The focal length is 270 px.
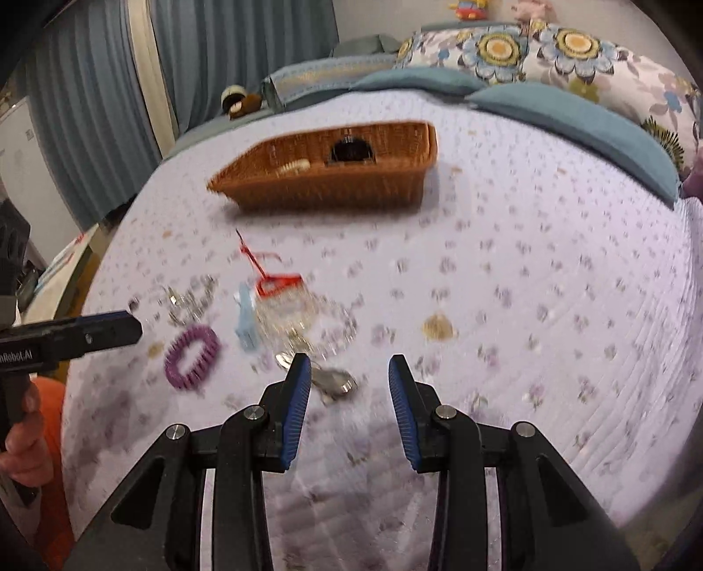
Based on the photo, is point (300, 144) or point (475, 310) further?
point (300, 144)

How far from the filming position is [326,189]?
10.84 inches

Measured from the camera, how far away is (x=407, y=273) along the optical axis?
208 millimetres

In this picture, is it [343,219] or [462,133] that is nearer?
[343,219]

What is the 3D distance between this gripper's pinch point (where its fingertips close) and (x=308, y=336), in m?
0.060

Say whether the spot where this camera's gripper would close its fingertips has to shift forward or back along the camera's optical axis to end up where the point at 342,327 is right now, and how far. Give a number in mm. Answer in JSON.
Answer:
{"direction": "forward", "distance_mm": 53}

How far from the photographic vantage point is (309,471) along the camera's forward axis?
116mm

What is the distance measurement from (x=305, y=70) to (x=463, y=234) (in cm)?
125.1

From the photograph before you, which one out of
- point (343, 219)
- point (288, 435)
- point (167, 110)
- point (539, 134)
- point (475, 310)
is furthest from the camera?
point (167, 110)

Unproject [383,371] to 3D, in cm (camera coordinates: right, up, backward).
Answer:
(2.0, -4.6, -15.3)

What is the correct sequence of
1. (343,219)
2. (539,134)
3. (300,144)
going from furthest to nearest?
(539,134) → (300,144) → (343,219)

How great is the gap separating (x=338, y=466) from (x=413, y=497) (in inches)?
1.62

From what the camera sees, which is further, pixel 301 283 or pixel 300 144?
pixel 300 144

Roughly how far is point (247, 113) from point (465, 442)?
174.5cm

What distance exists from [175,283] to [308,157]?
0.945 ft

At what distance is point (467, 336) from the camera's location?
0.159 m

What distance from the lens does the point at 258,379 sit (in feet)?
0.517

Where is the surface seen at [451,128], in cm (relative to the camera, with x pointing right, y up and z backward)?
(23.0, 37.5, -50.6)

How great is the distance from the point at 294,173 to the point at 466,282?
195 mm

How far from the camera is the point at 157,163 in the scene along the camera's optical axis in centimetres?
164.5

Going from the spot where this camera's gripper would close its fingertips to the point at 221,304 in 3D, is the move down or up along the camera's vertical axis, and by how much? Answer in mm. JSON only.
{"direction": "up", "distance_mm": 26}

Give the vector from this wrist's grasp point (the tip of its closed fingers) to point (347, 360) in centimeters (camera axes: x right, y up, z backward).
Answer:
(-0.3, -0.5, -3.4)

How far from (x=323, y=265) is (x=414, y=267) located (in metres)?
0.080

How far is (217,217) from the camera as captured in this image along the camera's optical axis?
339mm

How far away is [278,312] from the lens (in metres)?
0.202

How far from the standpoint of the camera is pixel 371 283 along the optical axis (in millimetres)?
208

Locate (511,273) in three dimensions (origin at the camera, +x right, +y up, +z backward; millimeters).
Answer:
(129, 15, -188)
